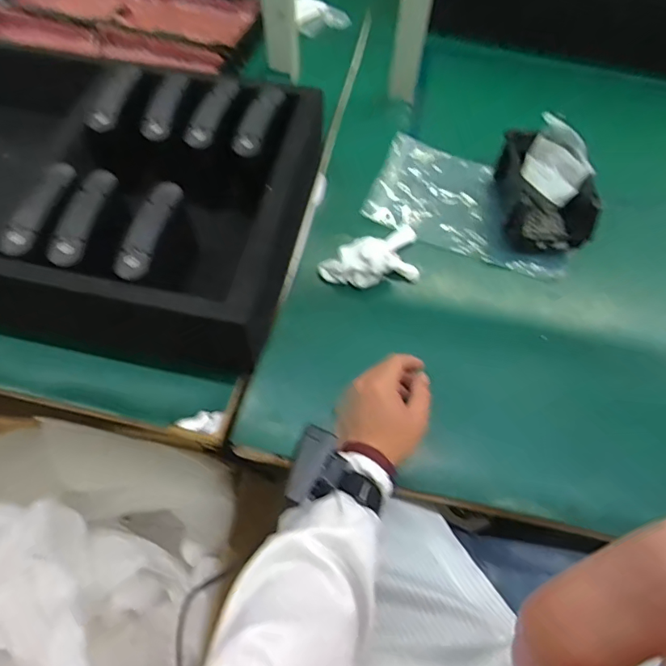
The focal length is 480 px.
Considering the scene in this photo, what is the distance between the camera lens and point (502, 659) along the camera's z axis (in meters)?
0.384

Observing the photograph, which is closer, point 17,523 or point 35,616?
point 35,616

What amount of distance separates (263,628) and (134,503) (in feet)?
2.069

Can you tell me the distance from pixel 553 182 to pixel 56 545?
90.0cm

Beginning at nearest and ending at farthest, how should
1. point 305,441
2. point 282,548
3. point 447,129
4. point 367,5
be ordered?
point 282,548 < point 305,441 < point 367,5 < point 447,129

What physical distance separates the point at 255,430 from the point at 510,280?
383 millimetres

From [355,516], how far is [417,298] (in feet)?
1.033

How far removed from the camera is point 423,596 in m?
0.457

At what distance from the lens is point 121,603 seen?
31.17 inches

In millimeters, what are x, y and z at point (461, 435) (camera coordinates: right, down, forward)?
(162, 129, 615)

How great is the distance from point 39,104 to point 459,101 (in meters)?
0.988

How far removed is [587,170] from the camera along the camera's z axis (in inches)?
24.62

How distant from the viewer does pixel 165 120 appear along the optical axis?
0.574m

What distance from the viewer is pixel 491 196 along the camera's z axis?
717 mm

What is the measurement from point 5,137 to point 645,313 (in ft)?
4.656

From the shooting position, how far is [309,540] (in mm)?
367

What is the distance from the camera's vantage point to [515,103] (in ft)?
3.757

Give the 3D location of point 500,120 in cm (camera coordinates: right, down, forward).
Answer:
(43.1, -54.8, 123.4)

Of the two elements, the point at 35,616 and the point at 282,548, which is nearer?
the point at 282,548

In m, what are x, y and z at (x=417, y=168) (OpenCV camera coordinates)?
(0.126, -0.245, 0.714)

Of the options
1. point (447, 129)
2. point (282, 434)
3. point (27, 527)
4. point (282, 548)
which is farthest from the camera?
point (447, 129)

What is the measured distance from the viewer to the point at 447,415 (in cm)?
62.2
